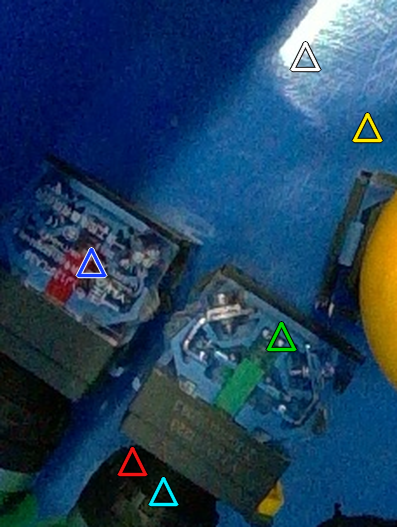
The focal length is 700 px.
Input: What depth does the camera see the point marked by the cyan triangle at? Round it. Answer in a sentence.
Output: Looking through the camera, the point marked by the cyan triangle is about 5 inches away.
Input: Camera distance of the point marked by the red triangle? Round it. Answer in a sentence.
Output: The camera is separated from the point marked by the red triangle by 6 inches.
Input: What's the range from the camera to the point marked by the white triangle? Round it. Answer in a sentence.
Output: The distance between the lens and the point marked by the white triangle is 6 inches.
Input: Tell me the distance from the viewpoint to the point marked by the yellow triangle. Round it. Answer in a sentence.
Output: The estimated depth of the point marked by the yellow triangle from the camera is 6 inches.
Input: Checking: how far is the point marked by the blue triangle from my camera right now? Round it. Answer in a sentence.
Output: Looking through the camera, the point marked by the blue triangle is about 5 inches away.
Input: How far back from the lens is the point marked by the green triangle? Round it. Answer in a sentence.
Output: The distance from the camera to the point marked by the green triangle comes out to 5 inches.
